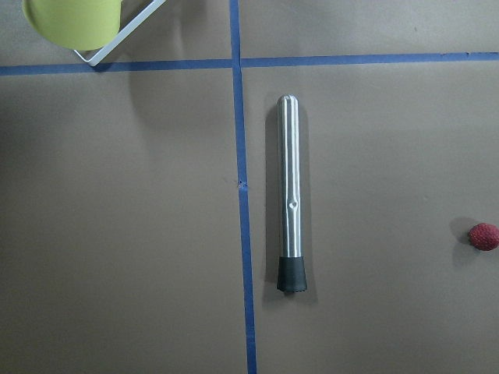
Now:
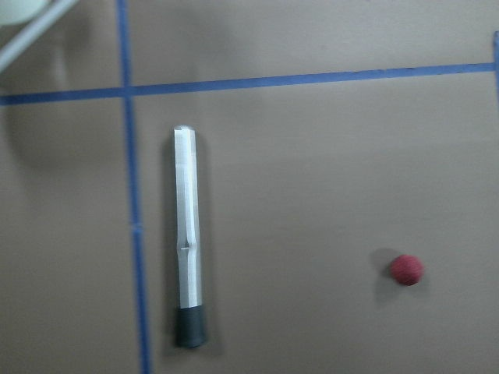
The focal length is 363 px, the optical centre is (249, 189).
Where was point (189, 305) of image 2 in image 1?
[294, 254]
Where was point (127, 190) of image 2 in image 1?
[235, 152]
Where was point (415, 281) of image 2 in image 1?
[493, 247]
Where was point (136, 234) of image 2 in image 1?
[243, 192]
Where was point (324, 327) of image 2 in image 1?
[406, 285]
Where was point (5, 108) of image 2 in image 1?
[129, 73]
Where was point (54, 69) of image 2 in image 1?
[173, 40]
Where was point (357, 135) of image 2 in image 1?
[442, 112]
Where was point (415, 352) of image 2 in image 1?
[487, 312]
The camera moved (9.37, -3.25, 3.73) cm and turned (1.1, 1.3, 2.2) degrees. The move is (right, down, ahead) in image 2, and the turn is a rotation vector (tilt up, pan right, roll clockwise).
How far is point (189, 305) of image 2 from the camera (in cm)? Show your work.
Same point in image 1: (294, 254)
Lens distortion: small
Corrected for the turn = (294, 254) rotated by (-1.1, -1.3, -2.2) degrees = (288, 259)
Disparity in x = 288 − 189 = 99 px
Pixels from centre = 288 − 249 = 39 px
Depth = (focal length × move right − pixels from centre × move ahead) / disparity = (363 × 9.37 − 39 × 3.73) / 99 = (3401.31 − 145.47) / 99 = 3255.84 / 99 = 32.9 cm
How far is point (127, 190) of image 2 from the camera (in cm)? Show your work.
Same point in image 1: (235, 152)
Lens distortion: small
Corrected for the turn = (235, 152) rotated by (-1.1, -1.3, -2.2) degrees = (226, 160)
Disparity in x = 226 − 127 = 99 px
Pixels from centre = 226 − 249 = -23 px
Depth = (focal length × move right − pixels from centre × move ahead) / disparity = (363 × 9.37 − (-23) × 3.73) / 99 = (3401.31 − (-85.79)) / 99 = 3487.1 / 99 = 35.2 cm
